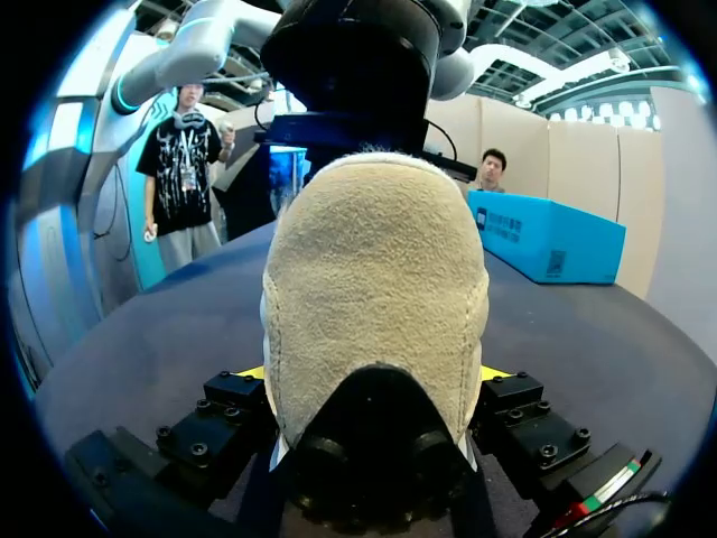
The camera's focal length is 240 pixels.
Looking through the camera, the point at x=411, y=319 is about 6.1 centimetres away.
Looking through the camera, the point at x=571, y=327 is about 20.3 centimetres away.
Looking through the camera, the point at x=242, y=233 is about 201.3 centimetres away.
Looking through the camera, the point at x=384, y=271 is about 6.3 centimetres away.
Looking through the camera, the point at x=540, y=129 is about 154.9 centimetres away.
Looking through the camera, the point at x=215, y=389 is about 6.5 centimetres away.
